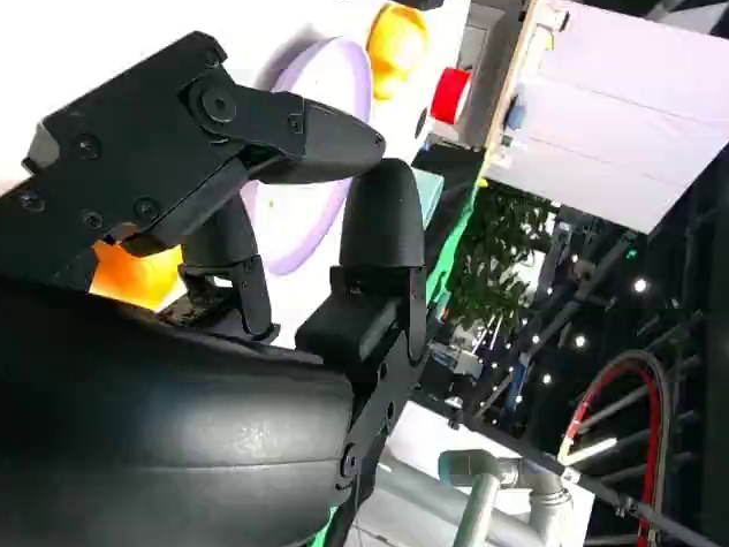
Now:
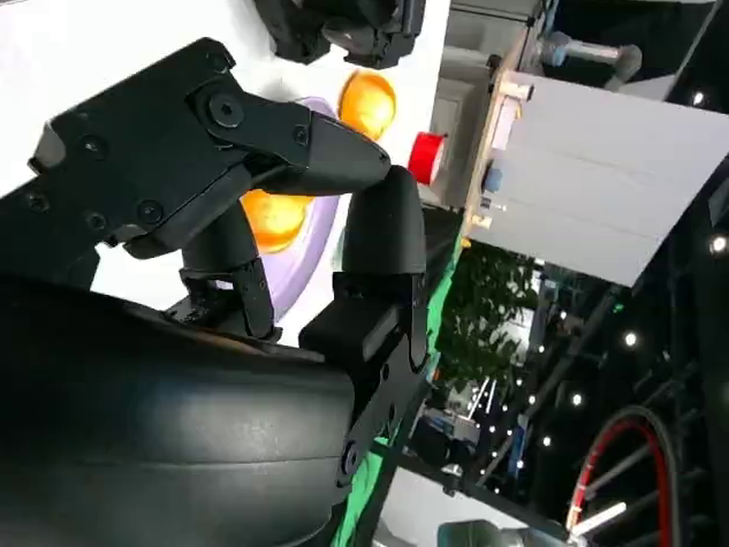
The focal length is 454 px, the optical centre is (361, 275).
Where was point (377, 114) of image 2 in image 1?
[405, 51]
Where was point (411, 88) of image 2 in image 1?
[442, 16]
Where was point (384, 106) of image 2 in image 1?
[413, 40]
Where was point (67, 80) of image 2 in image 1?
[108, 31]
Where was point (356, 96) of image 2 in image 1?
[385, 32]
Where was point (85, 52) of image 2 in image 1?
[124, 0]
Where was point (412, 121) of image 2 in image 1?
[440, 56]
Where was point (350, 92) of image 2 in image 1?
[379, 28]
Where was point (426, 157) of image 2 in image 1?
[451, 95]
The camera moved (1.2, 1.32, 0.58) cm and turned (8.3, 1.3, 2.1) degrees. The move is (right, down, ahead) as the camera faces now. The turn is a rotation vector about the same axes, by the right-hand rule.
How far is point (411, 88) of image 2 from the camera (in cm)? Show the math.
Same point in image 1: (442, 16)
Lens distortion: small
Without the rotation = (442, 16) rotated by (-8.3, -1.3, -2.1) degrees = (419, 95)
Disparity in x = 419 - 411 = 8 px, too small to triangulate
Estimated depth: about 69.9 cm
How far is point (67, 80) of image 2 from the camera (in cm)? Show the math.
Same point in image 1: (108, 31)
Lens distortion: small
Without the rotation = (108, 31) rotated by (-8.3, -1.3, -2.1) degrees = (103, 117)
Disparity in y = 117 - 80 = 37 px
Pixels from centre = 117 - 275 = -158 px
Depth = (focal length * move down - pixels from centre * move ahead) / disparity = (454 * 1.32 - (-158) * 0.58) / 37 = (599.28 - (-91.64)) / 37 = 690.92 / 37 = 18.7 cm
